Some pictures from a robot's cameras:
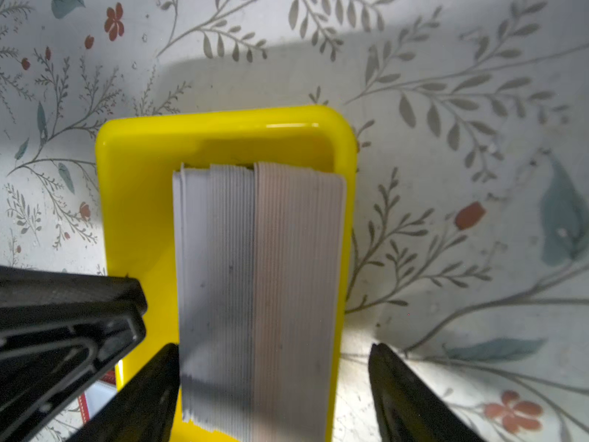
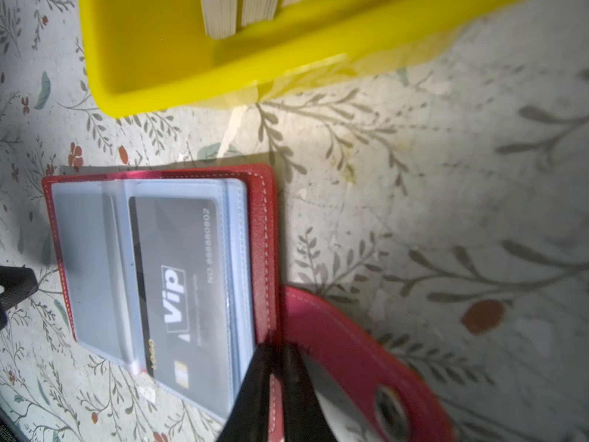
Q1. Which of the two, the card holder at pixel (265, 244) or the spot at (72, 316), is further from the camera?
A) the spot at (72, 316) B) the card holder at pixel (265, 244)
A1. A

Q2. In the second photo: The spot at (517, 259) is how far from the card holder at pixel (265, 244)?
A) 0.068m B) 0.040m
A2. A

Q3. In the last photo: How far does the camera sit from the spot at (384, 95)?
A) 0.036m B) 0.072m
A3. B

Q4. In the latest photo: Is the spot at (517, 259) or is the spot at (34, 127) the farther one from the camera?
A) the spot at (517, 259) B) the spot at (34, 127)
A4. B

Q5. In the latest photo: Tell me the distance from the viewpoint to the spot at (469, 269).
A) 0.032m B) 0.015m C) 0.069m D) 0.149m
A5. C

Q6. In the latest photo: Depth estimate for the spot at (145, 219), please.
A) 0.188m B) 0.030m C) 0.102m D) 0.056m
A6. C

